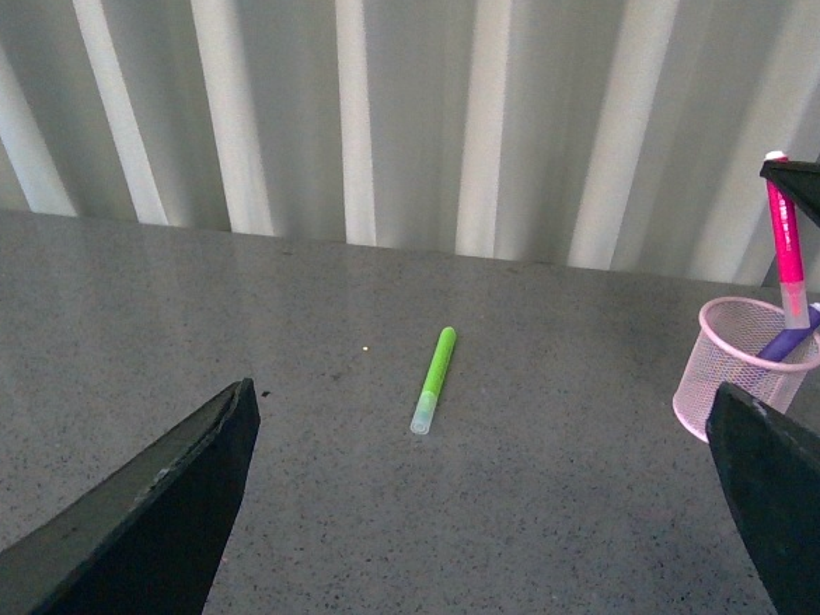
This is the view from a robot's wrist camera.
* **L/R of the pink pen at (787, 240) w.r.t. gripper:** right
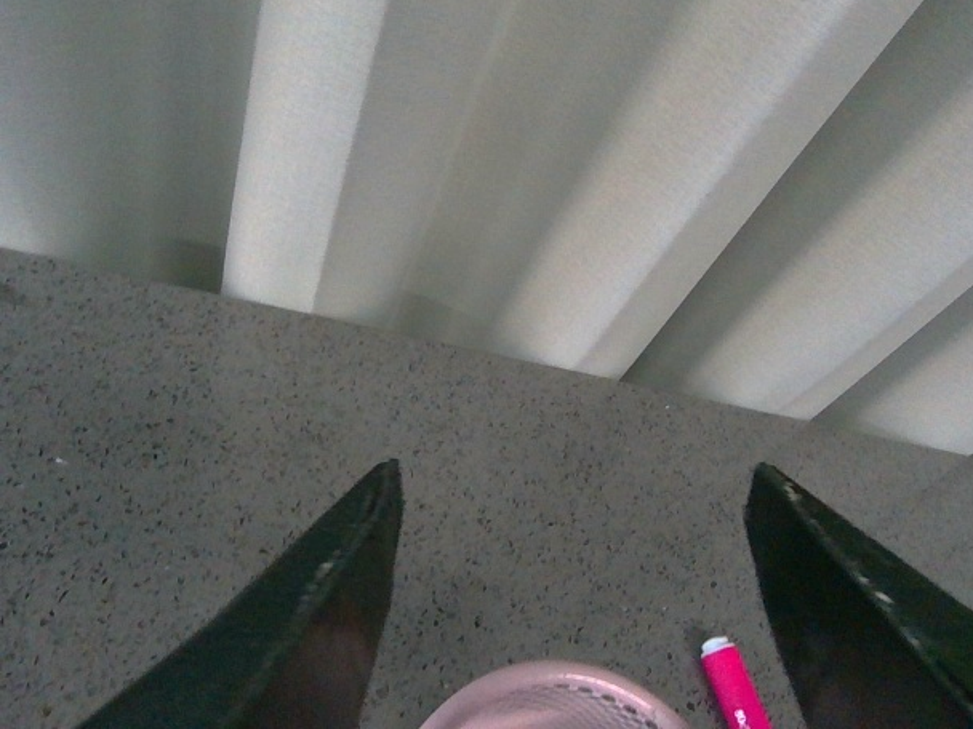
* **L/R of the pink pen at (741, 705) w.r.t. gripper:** right
